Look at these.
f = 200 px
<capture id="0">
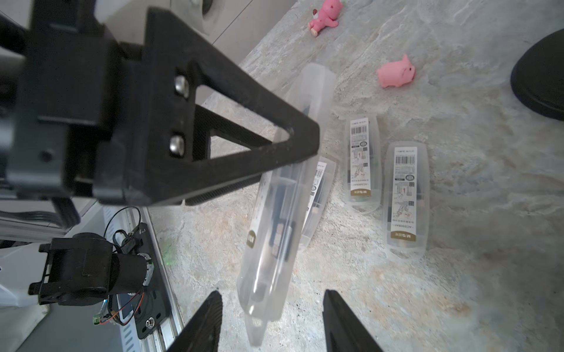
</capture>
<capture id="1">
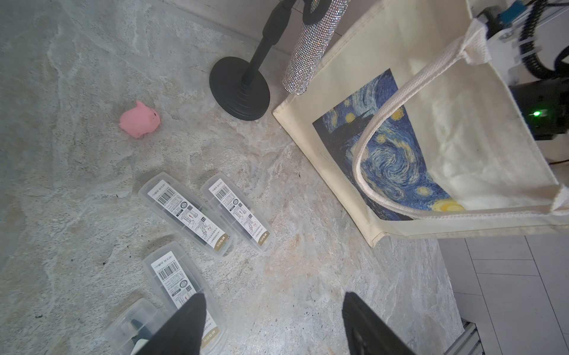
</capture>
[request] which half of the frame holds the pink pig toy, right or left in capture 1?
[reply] Left.
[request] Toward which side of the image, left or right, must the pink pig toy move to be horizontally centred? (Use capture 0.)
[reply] Left.
